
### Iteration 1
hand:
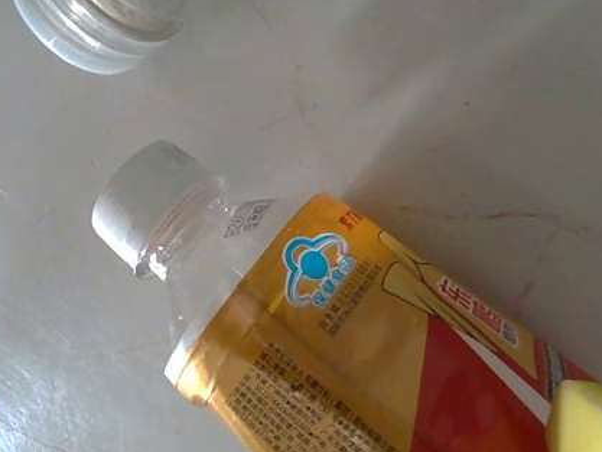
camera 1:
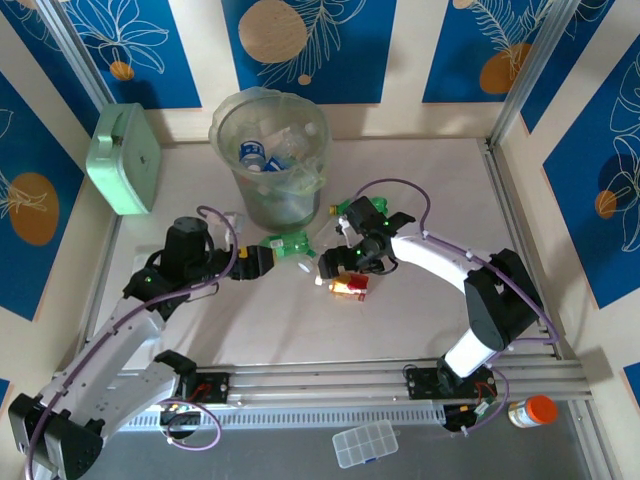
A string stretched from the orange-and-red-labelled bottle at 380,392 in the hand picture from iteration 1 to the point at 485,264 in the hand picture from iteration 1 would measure 2.2 inches.

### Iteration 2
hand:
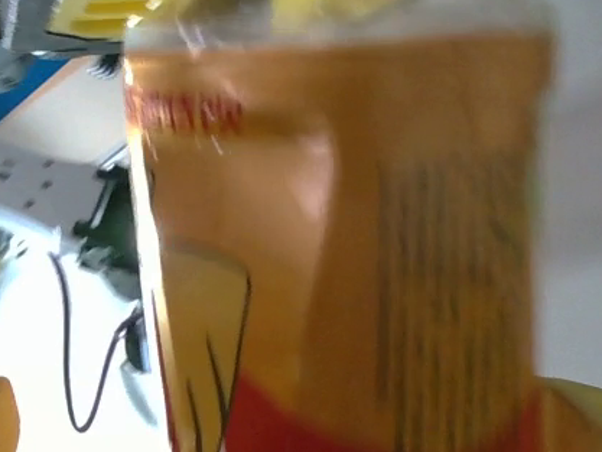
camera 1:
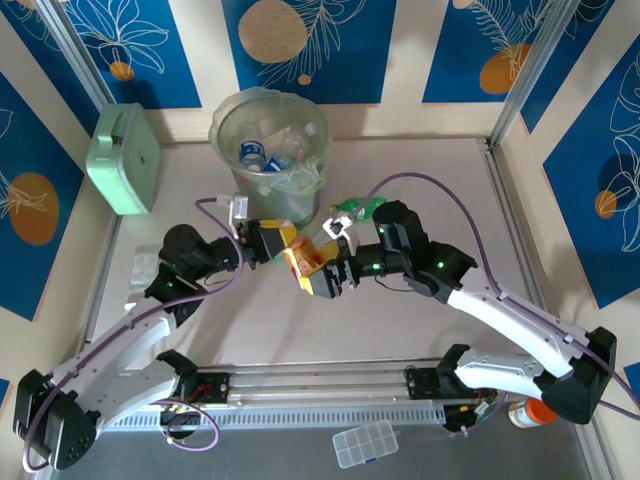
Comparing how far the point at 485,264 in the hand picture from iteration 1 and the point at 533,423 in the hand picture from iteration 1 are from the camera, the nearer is the point at 533,423 in the hand picture from iteration 1.
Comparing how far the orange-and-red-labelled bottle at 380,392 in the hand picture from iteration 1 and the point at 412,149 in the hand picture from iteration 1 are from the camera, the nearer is the orange-and-red-labelled bottle at 380,392 in the hand picture from iteration 1.
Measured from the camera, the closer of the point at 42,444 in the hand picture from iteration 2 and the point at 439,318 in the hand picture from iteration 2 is the point at 439,318 in the hand picture from iteration 2.
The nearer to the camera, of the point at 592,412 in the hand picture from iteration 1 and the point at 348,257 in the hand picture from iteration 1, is the point at 592,412 in the hand picture from iteration 1.
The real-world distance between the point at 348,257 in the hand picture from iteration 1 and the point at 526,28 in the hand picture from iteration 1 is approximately 2.6 inches.
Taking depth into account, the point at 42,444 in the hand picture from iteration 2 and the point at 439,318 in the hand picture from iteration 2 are 22.6 inches apart.
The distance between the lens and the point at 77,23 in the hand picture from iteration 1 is 4.9 inches.
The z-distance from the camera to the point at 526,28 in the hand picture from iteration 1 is 5.0 inches.
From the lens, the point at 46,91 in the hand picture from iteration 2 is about 25.8 inches away.
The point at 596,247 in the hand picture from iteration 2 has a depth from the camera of 14.3 inches.
